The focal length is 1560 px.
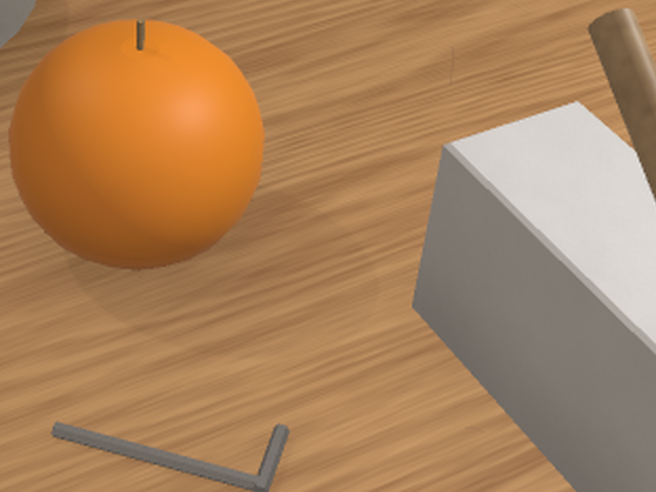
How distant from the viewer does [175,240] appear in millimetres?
476

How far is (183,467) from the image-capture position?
1.467ft

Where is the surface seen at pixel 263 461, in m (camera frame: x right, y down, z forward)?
(-0.019, 0.062, 0.451)

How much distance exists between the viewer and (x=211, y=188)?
471 millimetres

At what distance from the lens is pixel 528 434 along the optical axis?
471mm

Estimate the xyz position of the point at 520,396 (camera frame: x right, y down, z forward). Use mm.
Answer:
(57, 45, 469)

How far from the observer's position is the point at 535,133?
0.470 m

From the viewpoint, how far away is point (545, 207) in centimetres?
44.5

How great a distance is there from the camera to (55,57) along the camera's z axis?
18.77 inches

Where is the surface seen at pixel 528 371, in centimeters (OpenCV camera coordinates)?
(5.8, 3.6, 46.1)

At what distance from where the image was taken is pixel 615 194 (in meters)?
0.453

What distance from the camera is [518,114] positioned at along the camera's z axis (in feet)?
1.950
